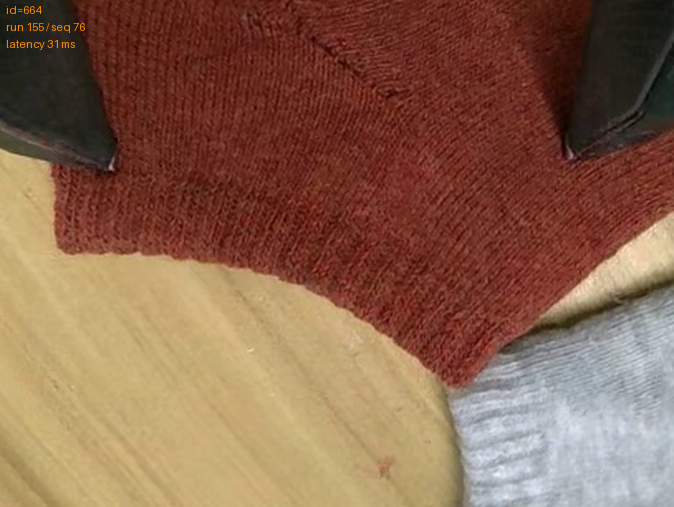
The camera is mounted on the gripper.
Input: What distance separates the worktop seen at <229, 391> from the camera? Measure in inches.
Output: about 5.1 inches
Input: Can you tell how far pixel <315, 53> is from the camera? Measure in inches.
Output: about 3.9 inches
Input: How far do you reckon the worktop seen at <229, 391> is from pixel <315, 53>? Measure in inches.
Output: about 2.7 inches
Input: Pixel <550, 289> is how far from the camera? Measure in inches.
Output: about 4.2 inches
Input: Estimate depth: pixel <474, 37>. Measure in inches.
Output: about 3.7 inches
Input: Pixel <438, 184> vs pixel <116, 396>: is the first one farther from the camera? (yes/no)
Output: no
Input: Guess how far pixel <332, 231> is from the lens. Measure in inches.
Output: about 4.2 inches
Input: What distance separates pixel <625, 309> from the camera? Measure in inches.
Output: about 4.4 inches
